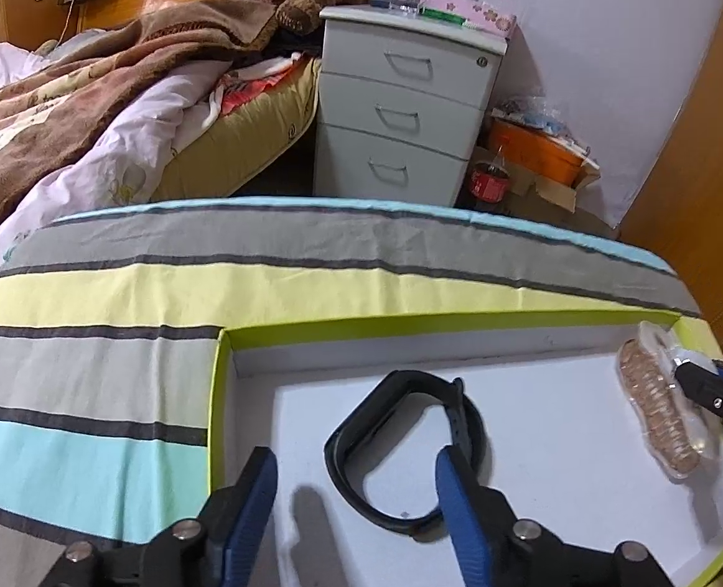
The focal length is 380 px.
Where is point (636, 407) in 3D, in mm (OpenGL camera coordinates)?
(159, -58, -170)

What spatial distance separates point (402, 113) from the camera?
0.815 meters

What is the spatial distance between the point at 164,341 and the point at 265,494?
0.346ft

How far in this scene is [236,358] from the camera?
145mm

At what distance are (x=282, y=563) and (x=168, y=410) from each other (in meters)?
0.079

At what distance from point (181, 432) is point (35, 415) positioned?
8.3cm

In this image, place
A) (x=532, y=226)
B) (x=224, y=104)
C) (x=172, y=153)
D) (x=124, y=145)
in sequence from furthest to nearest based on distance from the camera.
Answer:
(x=224, y=104), (x=172, y=153), (x=124, y=145), (x=532, y=226)

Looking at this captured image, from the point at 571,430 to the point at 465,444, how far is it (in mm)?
70

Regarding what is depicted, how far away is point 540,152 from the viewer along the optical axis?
3.156 feet

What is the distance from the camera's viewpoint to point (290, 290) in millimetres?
196

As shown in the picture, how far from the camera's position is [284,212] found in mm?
239

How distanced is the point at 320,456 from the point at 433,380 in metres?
0.054

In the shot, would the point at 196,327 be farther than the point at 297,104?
No

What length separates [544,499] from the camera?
134mm

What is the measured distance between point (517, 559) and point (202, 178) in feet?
2.275

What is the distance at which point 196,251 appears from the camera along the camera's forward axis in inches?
8.18

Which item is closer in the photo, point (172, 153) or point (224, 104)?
point (172, 153)

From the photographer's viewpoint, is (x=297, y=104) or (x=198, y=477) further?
(x=297, y=104)

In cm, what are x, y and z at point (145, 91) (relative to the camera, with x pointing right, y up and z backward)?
(-34.2, 34.7, -49.0)

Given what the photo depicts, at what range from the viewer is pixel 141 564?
0.052 m

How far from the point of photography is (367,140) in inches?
35.09

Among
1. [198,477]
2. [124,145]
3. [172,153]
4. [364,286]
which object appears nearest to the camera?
[198,477]

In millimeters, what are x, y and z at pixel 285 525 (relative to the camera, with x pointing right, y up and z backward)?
(-27, -82, -117)
